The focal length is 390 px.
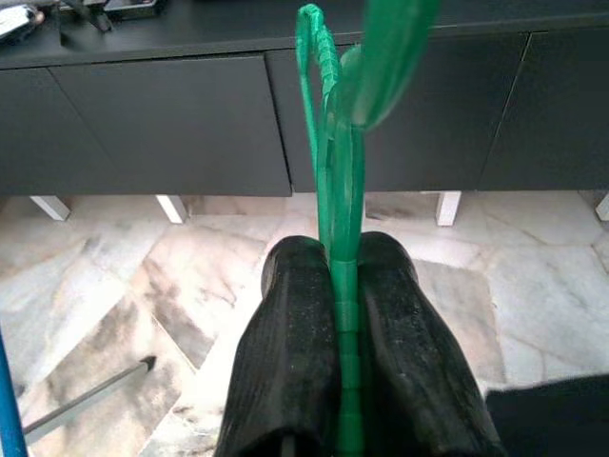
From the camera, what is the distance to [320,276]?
0.234 ft

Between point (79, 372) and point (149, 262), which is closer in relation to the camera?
point (79, 372)

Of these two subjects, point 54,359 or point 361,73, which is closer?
point 361,73

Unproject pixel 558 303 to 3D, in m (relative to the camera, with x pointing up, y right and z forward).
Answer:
(-0.167, 0.545, 0.834)

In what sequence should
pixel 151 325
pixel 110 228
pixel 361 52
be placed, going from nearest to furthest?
1. pixel 361 52
2. pixel 151 325
3. pixel 110 228

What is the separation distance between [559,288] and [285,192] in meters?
0.641

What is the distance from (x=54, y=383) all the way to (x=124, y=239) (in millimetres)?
406

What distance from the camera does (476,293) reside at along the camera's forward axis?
0.873m

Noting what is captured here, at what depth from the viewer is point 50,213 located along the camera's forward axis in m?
1.157

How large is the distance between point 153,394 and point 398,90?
3.120ft

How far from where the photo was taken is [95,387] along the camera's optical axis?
2.731 feet

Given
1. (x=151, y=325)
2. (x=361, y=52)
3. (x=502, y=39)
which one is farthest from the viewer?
(x=151, y=325)

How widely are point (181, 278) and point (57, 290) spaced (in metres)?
0.355

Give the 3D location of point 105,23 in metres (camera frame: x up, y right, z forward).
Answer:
(0.347, -0.345, 0.656)

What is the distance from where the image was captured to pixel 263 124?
68.2 cm

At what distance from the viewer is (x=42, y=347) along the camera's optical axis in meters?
0.957

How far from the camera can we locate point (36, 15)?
0.702m

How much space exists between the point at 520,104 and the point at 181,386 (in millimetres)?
860

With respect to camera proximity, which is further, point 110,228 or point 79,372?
point 110,228

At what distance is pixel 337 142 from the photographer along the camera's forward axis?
70 millimetres

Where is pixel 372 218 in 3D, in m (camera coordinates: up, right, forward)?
(0.022, 0.173, 1.031)

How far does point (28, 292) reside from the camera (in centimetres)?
106.5

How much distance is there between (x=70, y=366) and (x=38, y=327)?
166 mm
